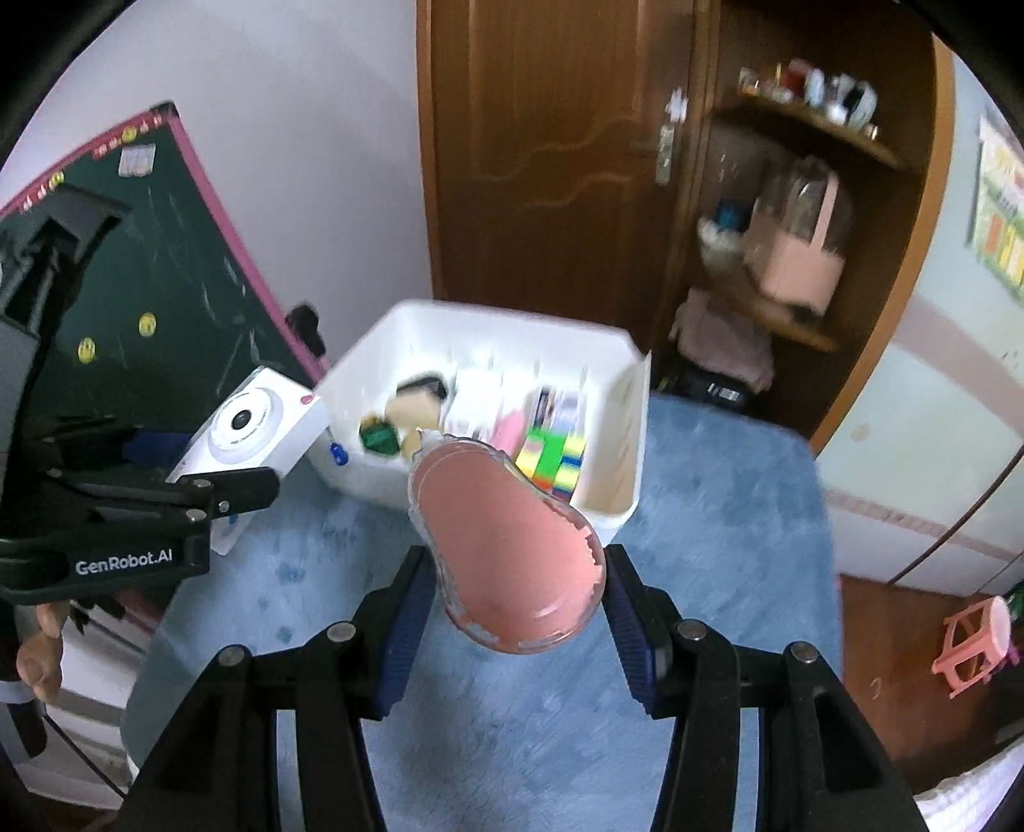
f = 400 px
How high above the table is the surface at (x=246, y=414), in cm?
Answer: 20.8 cm.
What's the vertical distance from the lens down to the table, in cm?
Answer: 31.2 cm.
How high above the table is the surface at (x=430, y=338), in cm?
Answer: 3.8 cm.
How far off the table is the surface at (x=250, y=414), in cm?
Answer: 20.8 cm.
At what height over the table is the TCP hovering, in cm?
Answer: 19.0 cm.
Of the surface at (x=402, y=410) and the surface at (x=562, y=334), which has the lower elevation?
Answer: The surface at (x=402, y=410).
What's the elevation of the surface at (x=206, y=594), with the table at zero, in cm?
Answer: 0.0 cm.
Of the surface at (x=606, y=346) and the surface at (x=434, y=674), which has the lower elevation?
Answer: The surface at (x=434, y=674).
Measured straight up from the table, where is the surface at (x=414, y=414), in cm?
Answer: 2.7 cm.
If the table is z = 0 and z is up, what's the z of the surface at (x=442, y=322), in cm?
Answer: 6.4 cm.
